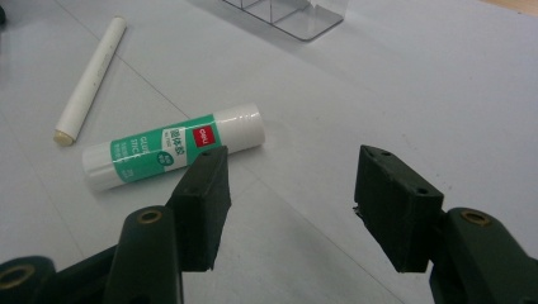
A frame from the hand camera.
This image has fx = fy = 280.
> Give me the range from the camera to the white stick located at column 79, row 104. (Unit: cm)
19 centimetres
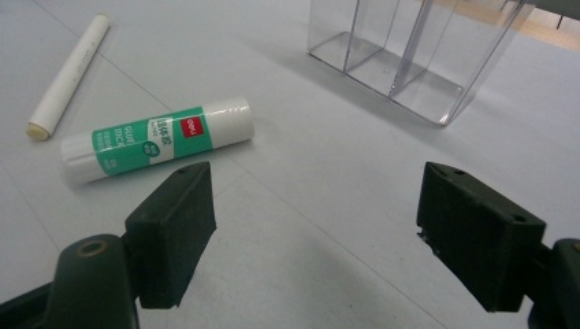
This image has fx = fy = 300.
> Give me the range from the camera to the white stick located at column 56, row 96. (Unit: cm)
19 centimetres
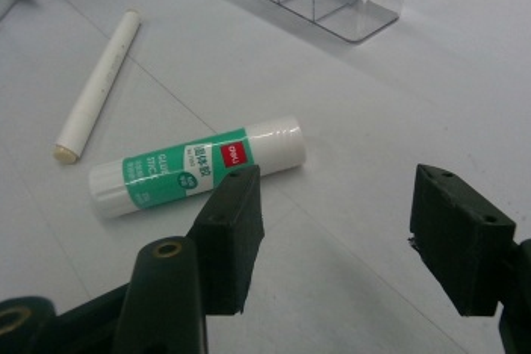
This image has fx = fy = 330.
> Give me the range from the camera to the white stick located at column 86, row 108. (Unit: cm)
19 centimetres
